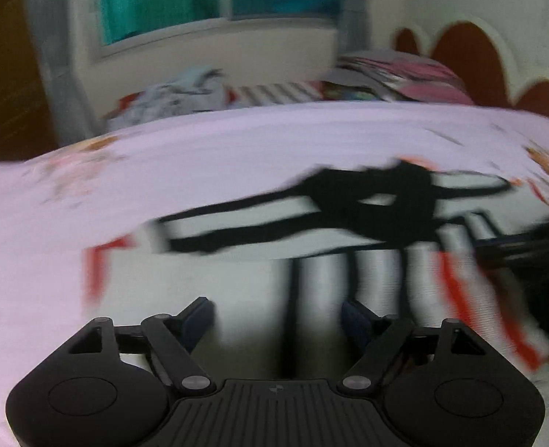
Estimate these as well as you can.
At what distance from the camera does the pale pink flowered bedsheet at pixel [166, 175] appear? ~272 millimeters
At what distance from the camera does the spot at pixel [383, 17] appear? ~1424 millimeters
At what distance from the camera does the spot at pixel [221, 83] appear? ~1210 millimeters
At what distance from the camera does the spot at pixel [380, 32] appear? ~1494 millimeters
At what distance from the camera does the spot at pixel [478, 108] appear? ~482 millimeters
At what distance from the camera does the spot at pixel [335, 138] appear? ~324 millimeters
